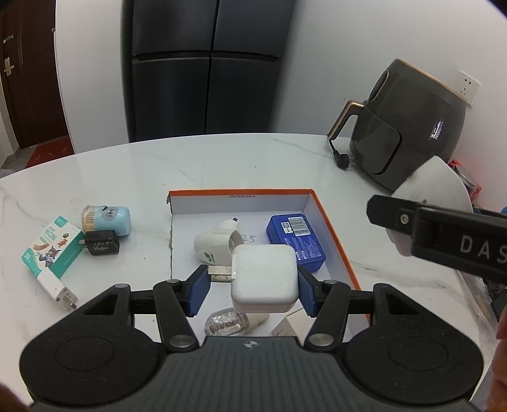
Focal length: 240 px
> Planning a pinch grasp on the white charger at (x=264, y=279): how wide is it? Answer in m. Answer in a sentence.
The width across the white charger at (x=264, y=279) works out to 0.04 meters.
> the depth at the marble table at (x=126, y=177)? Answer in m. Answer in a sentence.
Along the camera's viewing axis, the marble table at (x=126, y=177) is 0.40 meters out.
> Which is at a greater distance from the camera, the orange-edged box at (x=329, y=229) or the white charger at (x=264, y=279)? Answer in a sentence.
Of the orange-edged box at (x=329, y=229) and the white charger at (x=264, y=279), the one farther from the camera is the orange-edged box.
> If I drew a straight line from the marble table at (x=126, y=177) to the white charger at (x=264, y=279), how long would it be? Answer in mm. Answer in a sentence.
distance from the marble table at (x=126, y=177) to the white charger at (x=264, y=279) is roughly 387 millimeters
